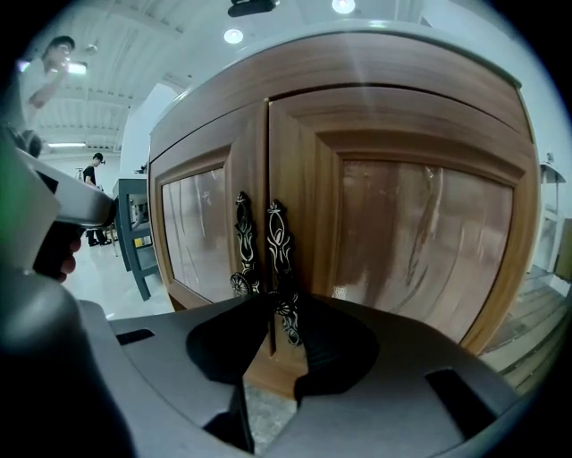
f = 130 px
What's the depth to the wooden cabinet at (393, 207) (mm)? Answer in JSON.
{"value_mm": 79}
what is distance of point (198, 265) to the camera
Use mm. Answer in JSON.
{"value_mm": 164}
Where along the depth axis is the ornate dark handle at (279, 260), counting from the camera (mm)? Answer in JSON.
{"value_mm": 100}
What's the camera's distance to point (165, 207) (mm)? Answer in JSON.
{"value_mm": 186}
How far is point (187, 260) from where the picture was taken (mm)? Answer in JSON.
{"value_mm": 177}
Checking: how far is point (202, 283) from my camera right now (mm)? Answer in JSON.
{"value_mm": 169}
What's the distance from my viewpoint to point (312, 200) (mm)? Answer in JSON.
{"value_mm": 86}
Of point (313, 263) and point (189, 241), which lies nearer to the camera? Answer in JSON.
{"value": "point (313, 263)"}
